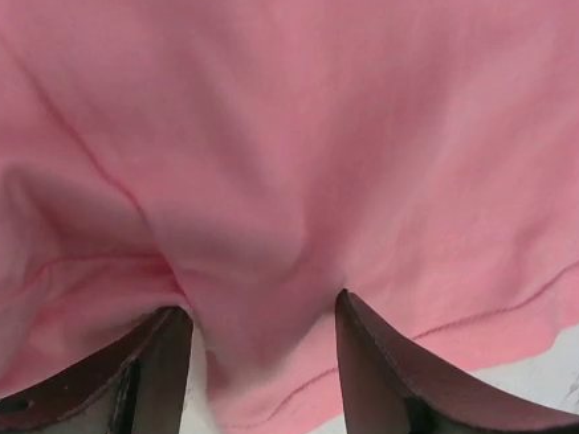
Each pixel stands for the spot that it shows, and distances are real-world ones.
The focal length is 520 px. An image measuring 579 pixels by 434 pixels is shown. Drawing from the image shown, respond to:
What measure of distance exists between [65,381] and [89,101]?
0.216ft

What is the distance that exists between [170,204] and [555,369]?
0.172 meters

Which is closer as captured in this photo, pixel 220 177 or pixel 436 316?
pixel 220 177

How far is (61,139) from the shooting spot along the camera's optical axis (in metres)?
0.120

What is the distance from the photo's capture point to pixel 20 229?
0.385 ft

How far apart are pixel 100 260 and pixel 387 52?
3.67 inches

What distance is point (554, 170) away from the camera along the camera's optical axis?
0.163m

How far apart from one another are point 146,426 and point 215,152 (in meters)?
0.068

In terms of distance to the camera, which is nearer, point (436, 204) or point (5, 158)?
point (5, 158)

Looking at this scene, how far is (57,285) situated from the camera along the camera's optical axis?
0.433 ft

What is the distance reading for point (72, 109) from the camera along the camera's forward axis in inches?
4.68

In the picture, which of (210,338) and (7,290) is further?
(210,338)

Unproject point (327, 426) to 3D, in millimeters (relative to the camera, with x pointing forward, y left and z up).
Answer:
(183, -14, -75)

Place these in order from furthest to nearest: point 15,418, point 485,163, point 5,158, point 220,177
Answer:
1. point 485,163
2. point 220,177
3. point 5,158
4. point 15,418

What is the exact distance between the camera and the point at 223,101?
0.127m

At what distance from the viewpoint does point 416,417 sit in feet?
0.228

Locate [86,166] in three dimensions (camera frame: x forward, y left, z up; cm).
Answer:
(12.2, 4.8, 1.2)

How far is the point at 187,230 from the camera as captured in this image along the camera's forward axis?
0.435ft

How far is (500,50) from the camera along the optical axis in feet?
0.476

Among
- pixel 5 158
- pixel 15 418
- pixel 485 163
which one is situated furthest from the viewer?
pixel 485 163

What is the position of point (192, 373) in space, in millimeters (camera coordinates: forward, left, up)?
(158, 30, -49)

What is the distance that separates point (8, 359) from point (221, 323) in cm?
5.6
